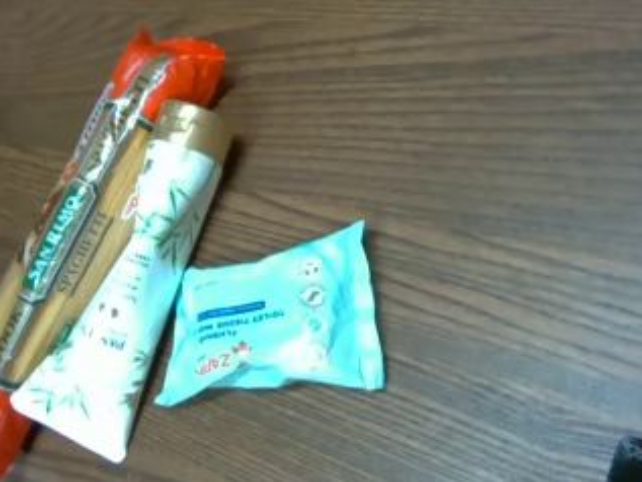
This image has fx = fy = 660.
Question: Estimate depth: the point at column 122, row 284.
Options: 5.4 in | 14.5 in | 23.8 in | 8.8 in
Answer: 14.5 in

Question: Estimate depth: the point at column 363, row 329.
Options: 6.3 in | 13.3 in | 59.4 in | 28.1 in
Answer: 13.3 in

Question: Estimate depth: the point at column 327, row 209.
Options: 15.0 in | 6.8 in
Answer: 15.0 in

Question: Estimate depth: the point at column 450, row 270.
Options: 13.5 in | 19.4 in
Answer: 13.5 in

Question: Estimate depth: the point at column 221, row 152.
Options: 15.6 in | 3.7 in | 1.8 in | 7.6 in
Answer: 15.6 in

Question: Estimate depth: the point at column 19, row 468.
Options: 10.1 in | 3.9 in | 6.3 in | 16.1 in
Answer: 16.1 in

